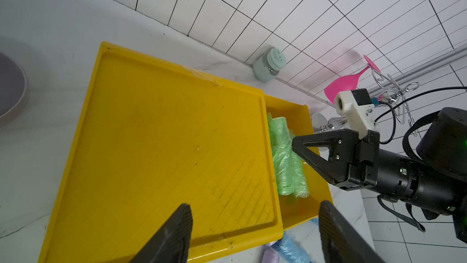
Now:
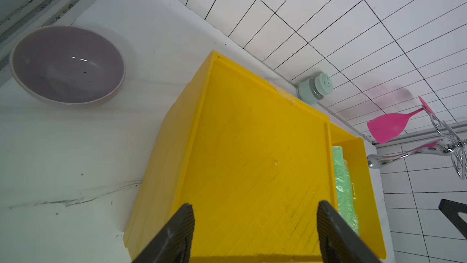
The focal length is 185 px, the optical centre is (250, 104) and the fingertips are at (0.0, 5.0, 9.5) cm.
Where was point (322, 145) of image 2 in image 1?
[257, 120]
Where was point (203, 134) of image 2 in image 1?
[93, 136]
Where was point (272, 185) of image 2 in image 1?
[194, 171]
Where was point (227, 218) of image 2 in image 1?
[133, 216]
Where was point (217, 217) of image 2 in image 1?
[120, 218]
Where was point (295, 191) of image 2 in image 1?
[224, 171]
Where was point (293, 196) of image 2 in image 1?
[222, 176]
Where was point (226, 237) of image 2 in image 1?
[133, 236]
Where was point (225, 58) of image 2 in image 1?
[121, 49]
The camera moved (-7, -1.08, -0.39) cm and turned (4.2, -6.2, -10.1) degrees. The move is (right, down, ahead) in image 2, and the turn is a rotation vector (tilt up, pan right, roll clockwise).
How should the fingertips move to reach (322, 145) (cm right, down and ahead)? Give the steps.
Match in image 1: (257, 120)
Lens distortion: small
With the camera's turn undone = (257, 120) rotated by (-4.2, 6.2, 10.1) degrees = (273, 137)
Shift in x = 273 − 322 = -49 px
Pixels from centre = 273 − 250 = 23 px
Depth = (focal length × move right − pixels from centre × move ahead) ÷ shift = (185 × (-7) − 23 × (-0.39)) ÷ (-49) = (-1295 − (-8.97)) ÷ (-49) = -1286.03 ÷ (-49) = 26.2 cm
Right of the camera ≈ 10.2 cm
Down from the camera ≈ 5.4 cm
From the fingertips = (right, down, depth) − fingertips = (10.2, 5.4, 26.2) − (0.0, 5.0, 9.5) = (10.2, 0.4, 16.7) cm
Between the fingers? no
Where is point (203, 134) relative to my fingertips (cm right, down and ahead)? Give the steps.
Match in image 1: (93, 136)
Lens distortion: small
With the camera's turn undone = (93, 136) rotated by (-4.2, 6.2, 10.1) degrees = (119, 122)
Shift in x = 119 − 203 = -84 px
Pixels from centre = 119 − 250 = -131 px
Depth = (focal length × move right − pixels from centre × move ahead) ÷ shift = (185 × (-7) − (-131) × (-0.39)) ÷ (-84) = (-1295 − 51.09) ÷ (-84) = -1346.09 ÷ (-84) = 16.0 cm
Right of the camera = (x − centre x) × depth ÷ focal length = (203 − 250) × 16.0 ÷ 185 = -4.1 cm
Down from the camera = (y − centre y) × depth ÷ focal length = (134 − 104) × 16.0 ÷ 185 = 2.6 cm
From the fingertips = (right, down, depth) − fingertips = (-4.1, 2.6, 16.0) − (0.0, 5.0, 9.5) = (-4.1, -2.4, 6.5) cm
Between the fingers? no
